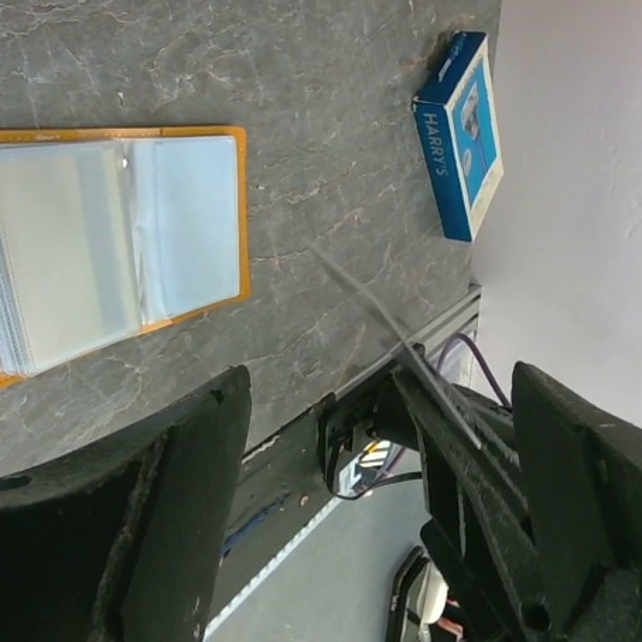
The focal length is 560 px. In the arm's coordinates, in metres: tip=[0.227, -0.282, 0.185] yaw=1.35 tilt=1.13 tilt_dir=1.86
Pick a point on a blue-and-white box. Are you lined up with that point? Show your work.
Blue-and-white box: pixel (454, 105)
Going straight down, the gripper lands at: (16, 274)
Offset right in the image ≈ 0.394 m
Offset up in the image ≈ 0.043 m
Image right, in the arm's axes = (cos(yaw), sin(yaw)) = (cos(1.35), sin(1.35)) = (0.219, 0.976)
Image up, in the arm's axes = (-sin(yaw), cos(yaw)) = (-0.976, 0.219)
Move = offset right × image right + offset up × image up = 0.394 × (0.219, 0.976) + 0.043 × (-0.976, 0.219) = (0.044, 0.394) m
New position = tip + move = (0.227, -0.282) + (0.044, 0.394) = (0.271, 0.112) m
Distance to move = √(0.044² + 0.394²) = 0.396 m
Lined up (within 0.02 m)? 0.396 ≥ 0.02, so no
